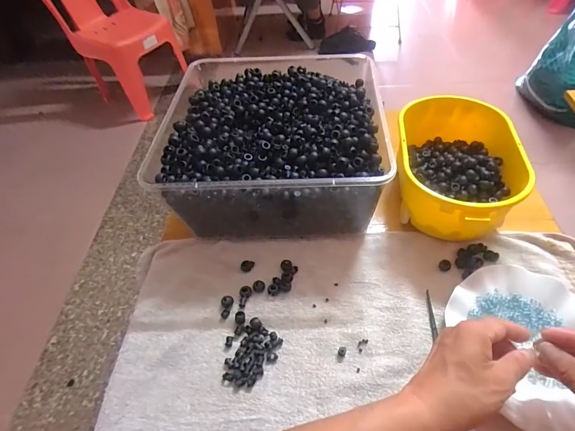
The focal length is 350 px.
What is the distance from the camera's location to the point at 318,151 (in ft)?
1.457

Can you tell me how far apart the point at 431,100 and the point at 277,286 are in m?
0.384

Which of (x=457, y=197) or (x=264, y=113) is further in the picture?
(x=264, y=113)

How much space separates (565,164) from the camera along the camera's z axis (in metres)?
1.354

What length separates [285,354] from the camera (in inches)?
16.13

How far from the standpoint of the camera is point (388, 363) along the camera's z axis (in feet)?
1.271

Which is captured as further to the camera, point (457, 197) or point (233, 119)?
point (233, 119)

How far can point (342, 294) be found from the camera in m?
0.450

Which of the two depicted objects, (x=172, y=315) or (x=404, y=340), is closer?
(x=404, y=340)

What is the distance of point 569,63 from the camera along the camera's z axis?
116.2 cm

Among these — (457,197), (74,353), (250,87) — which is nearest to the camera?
(457,197)

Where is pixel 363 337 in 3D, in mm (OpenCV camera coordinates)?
(94, 148, 409)

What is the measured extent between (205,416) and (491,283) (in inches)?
14.67

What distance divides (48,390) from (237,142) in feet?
2.745

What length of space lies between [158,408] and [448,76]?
204.9 centimetres

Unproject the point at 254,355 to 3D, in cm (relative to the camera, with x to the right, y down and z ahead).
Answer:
(-3.7, 16.4, 41.0)

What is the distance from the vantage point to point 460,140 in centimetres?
57.1

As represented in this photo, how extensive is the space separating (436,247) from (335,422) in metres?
0.289

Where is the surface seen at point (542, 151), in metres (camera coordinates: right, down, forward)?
(1.145, -0.288, 1.436)

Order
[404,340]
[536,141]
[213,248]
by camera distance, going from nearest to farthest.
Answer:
[404,340] → [213,248] → [536,141]

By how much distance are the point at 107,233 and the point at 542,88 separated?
1745 millimetres

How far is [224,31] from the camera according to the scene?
7.189ft

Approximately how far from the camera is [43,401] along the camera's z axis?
89.2 cm
